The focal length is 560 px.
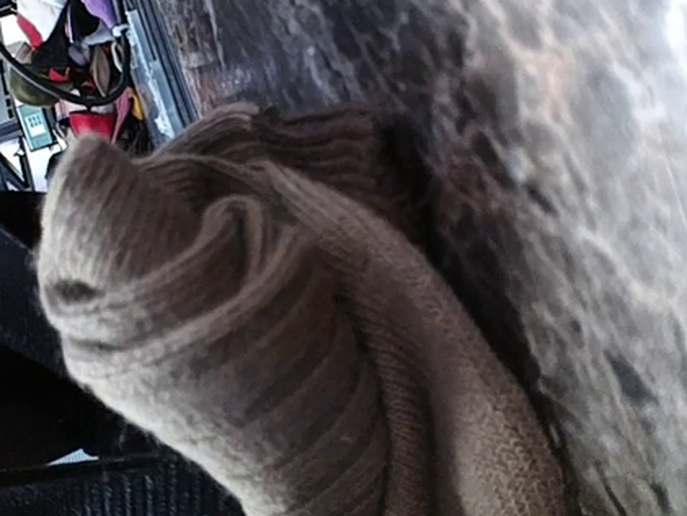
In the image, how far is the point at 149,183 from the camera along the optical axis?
0.194ft

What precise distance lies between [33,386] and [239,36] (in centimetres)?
7.9

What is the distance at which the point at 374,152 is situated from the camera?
64 mm

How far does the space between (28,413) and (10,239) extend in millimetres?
38

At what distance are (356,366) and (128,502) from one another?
0.041 meters

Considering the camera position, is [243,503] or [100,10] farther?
[100,10]

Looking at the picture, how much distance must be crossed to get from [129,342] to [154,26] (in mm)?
198

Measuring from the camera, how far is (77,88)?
55.8 cm

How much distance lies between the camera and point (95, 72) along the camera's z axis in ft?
1.784

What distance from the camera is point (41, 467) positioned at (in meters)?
0.075

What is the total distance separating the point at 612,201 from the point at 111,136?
612 millimetres

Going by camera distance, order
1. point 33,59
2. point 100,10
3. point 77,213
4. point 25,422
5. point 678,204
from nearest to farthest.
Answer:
point 678,204
point 77,213
point 25,422
point 100,10
point 33,59

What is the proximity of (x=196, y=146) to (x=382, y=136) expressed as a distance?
0.079 ft

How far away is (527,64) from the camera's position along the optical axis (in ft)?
0.115

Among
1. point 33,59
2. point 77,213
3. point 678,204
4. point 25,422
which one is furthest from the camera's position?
point 33,59

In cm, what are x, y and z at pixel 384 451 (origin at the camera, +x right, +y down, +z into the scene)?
(0.5, 2.4, 6.6)

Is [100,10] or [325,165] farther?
[100,10]

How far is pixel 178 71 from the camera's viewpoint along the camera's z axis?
19.6 centimetres

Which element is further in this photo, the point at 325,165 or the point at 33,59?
the point at 33,59

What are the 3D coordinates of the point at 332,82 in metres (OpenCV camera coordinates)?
(-0.001, -0.022, 0.068)

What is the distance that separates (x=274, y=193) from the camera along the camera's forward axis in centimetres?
6.5

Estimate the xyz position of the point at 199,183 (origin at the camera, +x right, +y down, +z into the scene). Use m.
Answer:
(-0.017, -0.009, 0.065)

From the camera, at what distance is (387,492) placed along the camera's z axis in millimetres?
69
